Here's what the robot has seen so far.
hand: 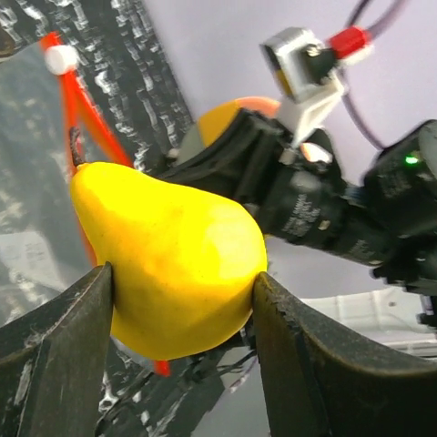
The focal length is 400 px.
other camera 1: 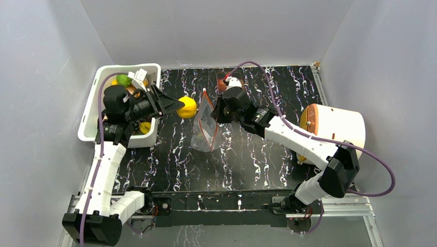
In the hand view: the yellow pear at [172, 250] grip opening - 5 centimeters.
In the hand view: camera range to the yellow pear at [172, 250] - 13 centimeters.
